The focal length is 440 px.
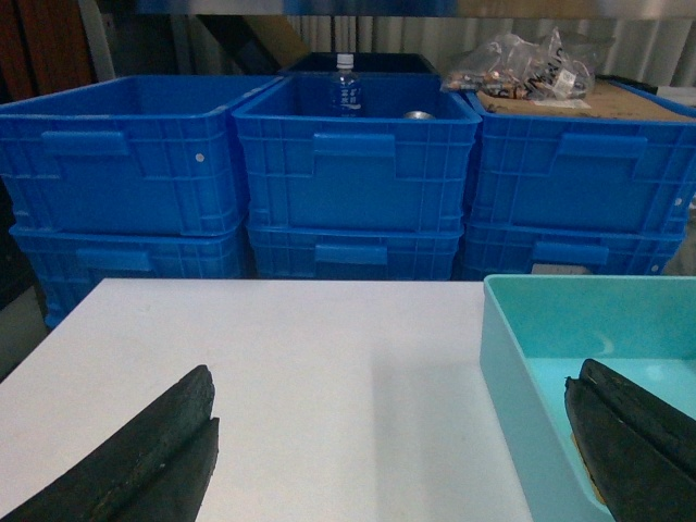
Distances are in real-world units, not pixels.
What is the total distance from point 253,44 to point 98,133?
0.929 metres

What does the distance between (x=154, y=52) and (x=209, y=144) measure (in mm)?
744

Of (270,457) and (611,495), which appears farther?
(270,457)

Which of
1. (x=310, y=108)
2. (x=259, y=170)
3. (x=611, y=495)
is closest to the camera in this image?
(x=611, y=495)

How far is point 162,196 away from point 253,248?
145 millimetres

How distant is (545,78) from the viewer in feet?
2.465

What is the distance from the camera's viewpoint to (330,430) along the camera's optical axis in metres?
0.393

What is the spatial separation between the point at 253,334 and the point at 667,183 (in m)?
0.580

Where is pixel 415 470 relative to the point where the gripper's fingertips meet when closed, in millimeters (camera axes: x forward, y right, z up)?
(257, 38, -138)

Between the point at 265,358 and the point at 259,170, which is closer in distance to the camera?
the point at 265,358

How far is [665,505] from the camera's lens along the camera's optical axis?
0.072 metres

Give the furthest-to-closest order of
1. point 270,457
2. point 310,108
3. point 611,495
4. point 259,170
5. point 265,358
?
point 310,108, point 259,170, point 265,358, point 270,457, point 611,495

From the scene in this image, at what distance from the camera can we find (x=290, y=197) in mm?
608

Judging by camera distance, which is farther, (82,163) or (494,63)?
(494,63)

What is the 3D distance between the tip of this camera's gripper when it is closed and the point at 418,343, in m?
0.405

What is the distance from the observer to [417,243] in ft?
2.057

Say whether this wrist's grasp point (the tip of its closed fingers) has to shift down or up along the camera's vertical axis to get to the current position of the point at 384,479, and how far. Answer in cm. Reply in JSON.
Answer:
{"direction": "down", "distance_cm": 14.2}

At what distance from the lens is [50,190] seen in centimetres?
57.3

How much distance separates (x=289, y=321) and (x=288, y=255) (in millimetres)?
149

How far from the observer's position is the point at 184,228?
1.934 ft

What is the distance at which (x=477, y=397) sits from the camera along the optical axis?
0.424m

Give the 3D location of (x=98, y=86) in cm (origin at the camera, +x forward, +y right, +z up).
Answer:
(74.9, -44.5, 32.1)

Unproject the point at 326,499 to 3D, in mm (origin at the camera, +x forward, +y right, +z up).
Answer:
(335, -24, -174)

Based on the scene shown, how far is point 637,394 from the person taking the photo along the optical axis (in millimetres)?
91

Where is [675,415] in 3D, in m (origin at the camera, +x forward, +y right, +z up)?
(0.084, 0.061, -0.027)

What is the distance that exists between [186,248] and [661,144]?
2.107ft

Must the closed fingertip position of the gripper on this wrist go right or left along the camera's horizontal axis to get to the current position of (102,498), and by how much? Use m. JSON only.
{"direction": "left", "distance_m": 0.048}
